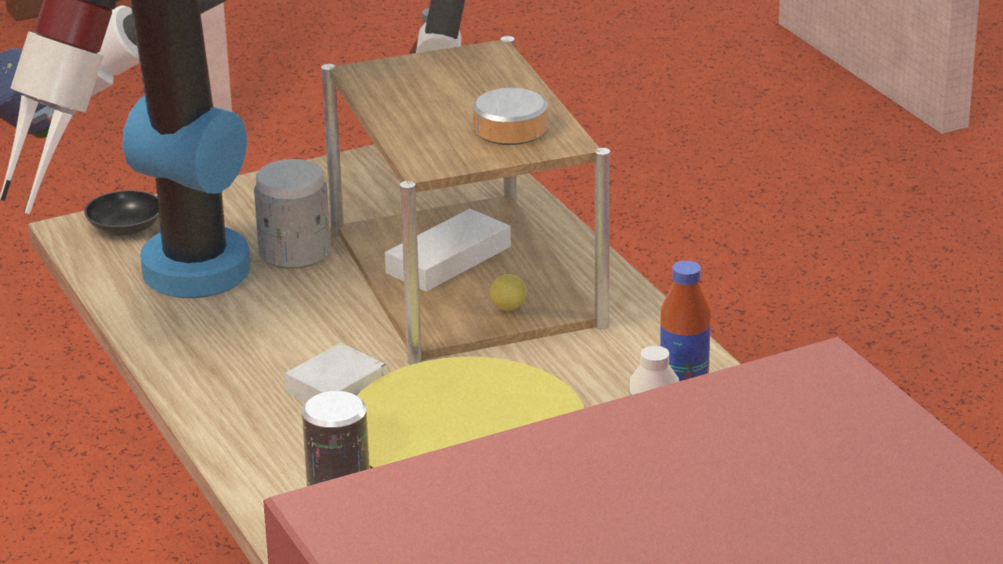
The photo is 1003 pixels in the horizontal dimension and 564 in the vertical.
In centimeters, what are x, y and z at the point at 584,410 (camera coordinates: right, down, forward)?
(6.2, 9.6, 186.9)

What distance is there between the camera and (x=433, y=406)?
2778 millimetres

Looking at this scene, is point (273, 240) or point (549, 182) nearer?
point (273, 240)

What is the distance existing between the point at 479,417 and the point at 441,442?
64mm

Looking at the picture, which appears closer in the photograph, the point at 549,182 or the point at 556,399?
the point at 556,399

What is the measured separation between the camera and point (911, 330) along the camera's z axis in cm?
413.1

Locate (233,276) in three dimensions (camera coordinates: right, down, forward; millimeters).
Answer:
(-321, -7, 3012)

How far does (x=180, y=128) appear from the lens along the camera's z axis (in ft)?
9.569

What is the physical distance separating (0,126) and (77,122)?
0.147m

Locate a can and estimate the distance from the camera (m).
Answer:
(334, 436), 2.540 m

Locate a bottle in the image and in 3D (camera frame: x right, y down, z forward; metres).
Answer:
(686, 323), at (0.199, 0.044, 2.703)

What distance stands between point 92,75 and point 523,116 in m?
0.479

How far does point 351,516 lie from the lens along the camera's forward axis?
1.755m

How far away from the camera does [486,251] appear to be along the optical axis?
9.981 feet

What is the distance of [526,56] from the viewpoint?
5102 millimetres

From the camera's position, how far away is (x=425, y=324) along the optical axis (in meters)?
2.917

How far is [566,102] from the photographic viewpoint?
4910 millimetres

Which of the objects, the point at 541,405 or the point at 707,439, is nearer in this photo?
the point at 707,439

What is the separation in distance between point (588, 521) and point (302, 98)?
3275mm
